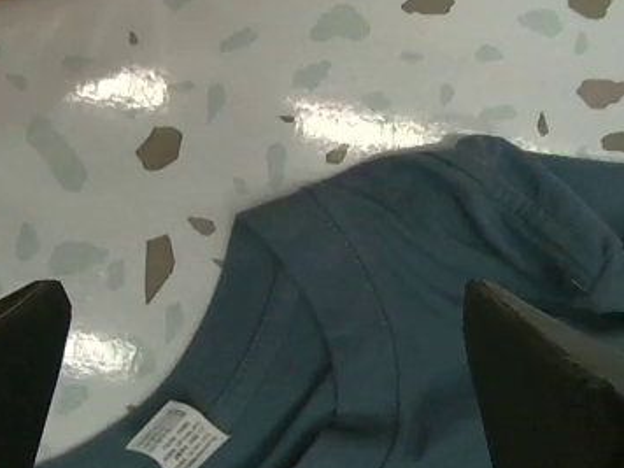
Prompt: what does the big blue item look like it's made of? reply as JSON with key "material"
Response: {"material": "fabric"}

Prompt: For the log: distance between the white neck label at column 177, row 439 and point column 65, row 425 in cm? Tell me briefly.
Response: Just about 4.4 centimeters.

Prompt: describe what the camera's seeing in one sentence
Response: A crumpled slate-blue garment with a white printed tag lies on a shiny, speckled pale surface, with dark gripper fingers at the left and right edges.

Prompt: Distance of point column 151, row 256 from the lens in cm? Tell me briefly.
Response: 26.1 centimeters, roughly.

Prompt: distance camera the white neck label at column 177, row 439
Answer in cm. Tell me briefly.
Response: Maybe 27.1 centimeters.

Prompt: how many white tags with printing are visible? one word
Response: One

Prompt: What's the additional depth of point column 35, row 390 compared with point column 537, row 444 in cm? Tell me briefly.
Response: About 2.4 centimeters.

